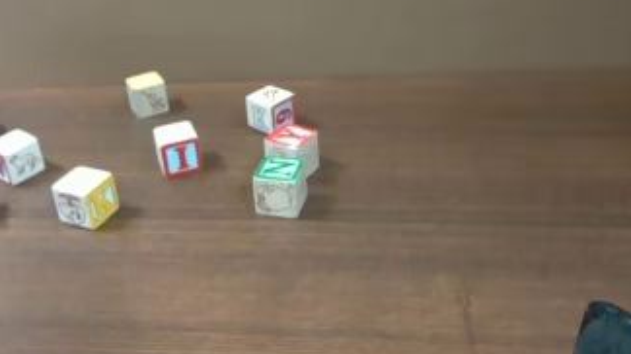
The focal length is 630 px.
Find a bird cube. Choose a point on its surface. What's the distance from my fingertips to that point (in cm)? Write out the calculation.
Where the fingertips would meet: pixel (269, 331), depth: about 9.5 cm
Bird cube: pixel (84, 191), depth: about 42.1 cm
Ahead = object depth - fingertip depth = 42.1 - 9.5 = 32.6 cm
Right of the fingertips: about -12.4 cm
Down from the fingertips: about 2.6 cm
Total distance = sqrt(ahead^2 + right^2 + down^2) = sqrt(32.6^2 + (-12.4)^2 + 2.6^2) = 35.0 cm
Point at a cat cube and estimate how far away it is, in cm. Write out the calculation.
Position in the image: (14, 152)
Edges: (4, 134), (27, 179)
Size in the image = sqrt((27 - 4)^2 + (179 - 134)^2) = 51 px
Physical size: about 3.9 cm
Depth = focal length * physical size / size in the image = 630 * 3.9 / 51 = 48.2 cm
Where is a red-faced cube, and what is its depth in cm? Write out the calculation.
Position in the image: (174, 137)
Edges: (172, 125), (184, 174)
Size in the image = sqrt((184 - 172)^2 + (174 - 125)^2) = 50 px
Physical size: about 3.9 cm
Depth = focal length * physical size / size in the image = 630 * 3.9 / 50 = 49.1 cm
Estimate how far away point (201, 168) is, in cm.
48.8
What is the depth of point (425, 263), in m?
0.374
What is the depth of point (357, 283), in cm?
36.3
